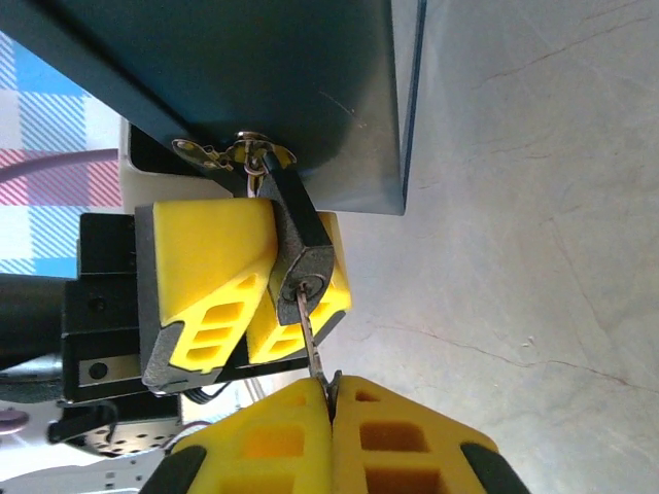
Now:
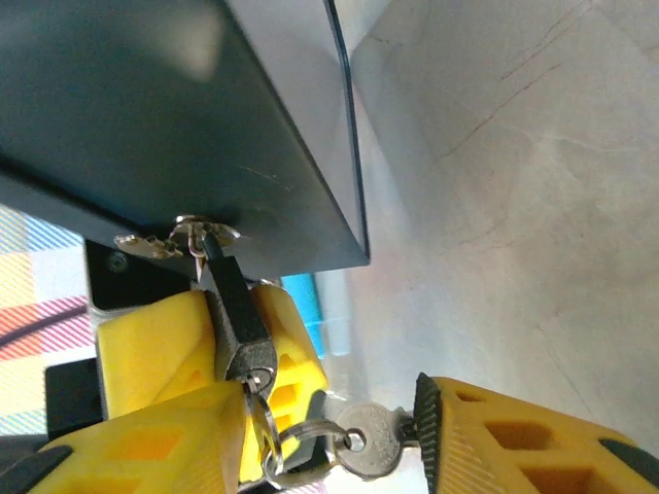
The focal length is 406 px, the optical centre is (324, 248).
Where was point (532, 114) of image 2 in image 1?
[607, 54]
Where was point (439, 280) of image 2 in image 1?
[460, 181]
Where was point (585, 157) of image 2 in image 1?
[642, 96]
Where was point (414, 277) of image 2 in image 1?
[431, 177]
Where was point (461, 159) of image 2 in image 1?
[520, 80]
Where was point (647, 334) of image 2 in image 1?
[643, 224]
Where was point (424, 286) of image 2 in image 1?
[441, 186]
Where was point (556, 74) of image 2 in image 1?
[642, 25]
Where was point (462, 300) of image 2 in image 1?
[482, 198]
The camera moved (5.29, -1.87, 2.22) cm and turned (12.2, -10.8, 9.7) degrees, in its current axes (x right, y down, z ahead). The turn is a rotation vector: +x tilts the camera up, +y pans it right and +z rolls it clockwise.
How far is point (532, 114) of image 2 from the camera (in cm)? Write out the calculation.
Match in image 1: (607, 54)
Lens distortion: small
With the camera's turn undone = (607, 54) rotated by (-12.2, 10.8, -9.7) degrees = (669, 79)
Disparity in x = 669 - 532 = 137 px
Pixels from centre = 669 - 324 = 345 px
Depth = (focal length * move right - pixels from centre * move ahead) / disparity = (406 * 5.29 - 345 * 2.22) / 137 = (2147.74 - 765.9) / 137 = 1381.84 / 137 = 10.1 cm
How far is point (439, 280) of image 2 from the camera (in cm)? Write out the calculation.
Match in image 1: (460, 181)
Lens distortion: small
With the camera's turn undone = (460, 181) rotated by (-12.2, 10.8, -9.7) degrees = (541, 236)
Disparity in x = 541 - 439 = 102 px
Pixels from centre = 541 - 324 = 217 px
Depth = (focal length * move right - pixels from centre * move ahead) / disparity = (406 * 5.29 - 217 * 2.22) / 102 = (2147.74 - 481.74) / 102 = 1666 / 102 = 16.3 cm
